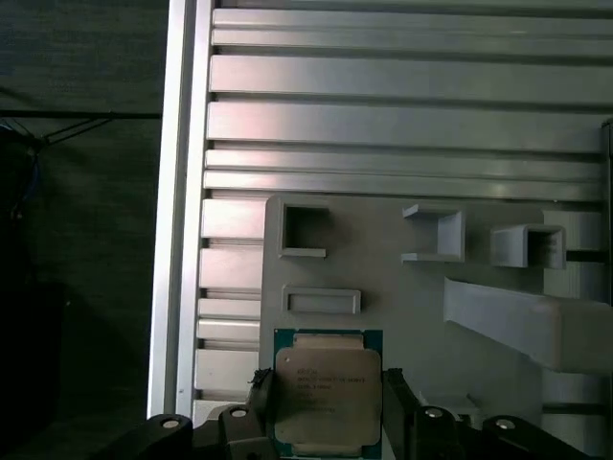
### How far back is the surface at (84, 383) relative to the surface at (237, 126), as seen by the camera in inches?
32.3 inches

### Camera-to-surface at (101, 191) range in inches?
46.0 inches

### What distance separates the grey fixture at (412, 288) from the camera in inches?
11.5 inches

### Is it more than 30 inches from the camera to the surface at (234, 129)?
No

### From where this photo was taken, how far away is the slatted bench at (383, 124) in inches?
12.1 inches

### What is the distance between the grey fixture at (412, 288) and the surface at (234, 129), measured point to point in inches?
7.5 inches

### Need depth of the surface at (142, 198) from the camera. (Unit: inches)
45.8 inches

### How far apart, point to point, are the surface at (84, 383) and the slatted bench at (383, 124) in inches?
48.1 inches

